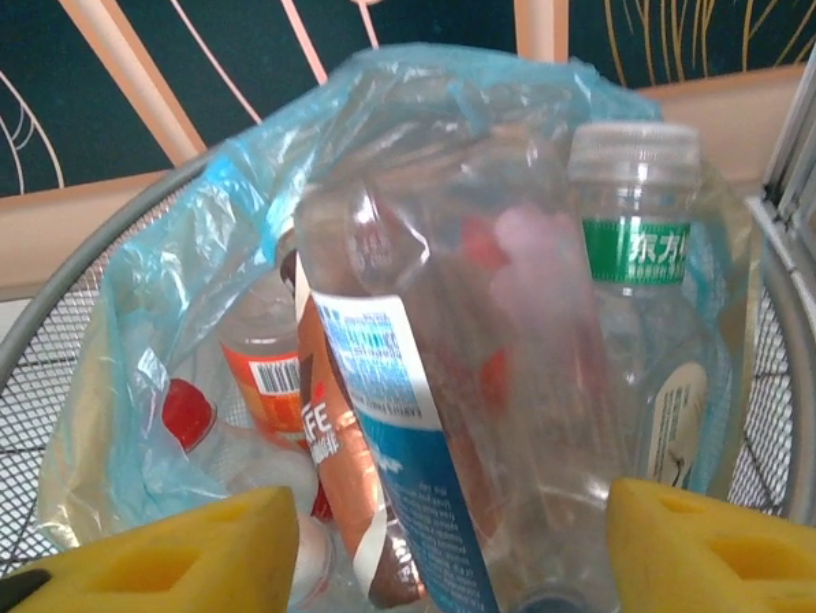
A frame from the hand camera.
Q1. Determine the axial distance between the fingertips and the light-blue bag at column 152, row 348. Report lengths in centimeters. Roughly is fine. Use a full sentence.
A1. Only counting the approach direction, the light-blue bag at column 152, row 348 is forward of the fingertip plane by 10 cm.

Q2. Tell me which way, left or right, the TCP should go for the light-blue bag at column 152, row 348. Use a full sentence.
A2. To line up with the light-blue bag at column 152, row 348, the gripper must shift left.

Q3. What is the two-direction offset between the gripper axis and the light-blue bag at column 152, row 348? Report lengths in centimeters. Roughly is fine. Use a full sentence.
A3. Aligning the claw with the light-blue bag at column 152, row 348 in the gripper frame takes 11 cm left and 3 cm down.

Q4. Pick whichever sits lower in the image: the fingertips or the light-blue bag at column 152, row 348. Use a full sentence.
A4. The fingertips are lower in the image.

